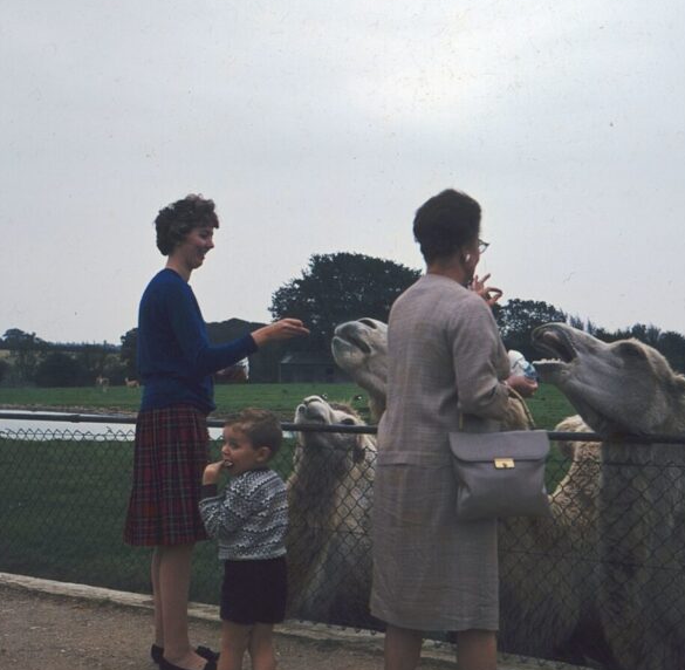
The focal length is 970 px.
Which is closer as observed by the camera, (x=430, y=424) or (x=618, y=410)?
(x=430, y=424)

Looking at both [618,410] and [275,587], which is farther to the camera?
[618,410]

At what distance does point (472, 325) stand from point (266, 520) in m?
1.13

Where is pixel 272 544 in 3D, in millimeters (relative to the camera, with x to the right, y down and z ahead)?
(-269, 800, 3710)

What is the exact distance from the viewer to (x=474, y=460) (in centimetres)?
318

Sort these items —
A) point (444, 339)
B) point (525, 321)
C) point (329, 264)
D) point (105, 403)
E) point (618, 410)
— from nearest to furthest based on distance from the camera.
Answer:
point (444, 339) < point (618, 410) < point (525, 321) < point (329, 264) < point (105, 403)

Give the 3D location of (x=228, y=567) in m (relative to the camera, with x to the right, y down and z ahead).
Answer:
(-0.44, 0.90, 3.75)

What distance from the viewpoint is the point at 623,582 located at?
4644 millimetres

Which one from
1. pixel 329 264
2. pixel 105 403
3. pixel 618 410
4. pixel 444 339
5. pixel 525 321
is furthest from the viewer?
pixel 105 403

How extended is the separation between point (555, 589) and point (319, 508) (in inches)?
60.7

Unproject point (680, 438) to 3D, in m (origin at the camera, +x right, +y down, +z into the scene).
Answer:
(1.51, 0.46, 4.29)

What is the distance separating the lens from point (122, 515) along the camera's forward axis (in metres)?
10.3

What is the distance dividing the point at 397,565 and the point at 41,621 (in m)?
2.95

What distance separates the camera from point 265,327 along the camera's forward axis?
423 cm

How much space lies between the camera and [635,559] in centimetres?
462

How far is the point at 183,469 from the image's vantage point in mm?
4360

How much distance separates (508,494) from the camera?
319cm

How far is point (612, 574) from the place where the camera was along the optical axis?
4.68 m

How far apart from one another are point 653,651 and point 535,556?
814 mm

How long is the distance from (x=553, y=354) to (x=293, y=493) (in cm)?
210

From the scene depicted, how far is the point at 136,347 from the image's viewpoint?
15.0ft

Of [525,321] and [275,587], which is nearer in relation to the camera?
[275,587]

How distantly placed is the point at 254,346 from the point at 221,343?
0.70ft
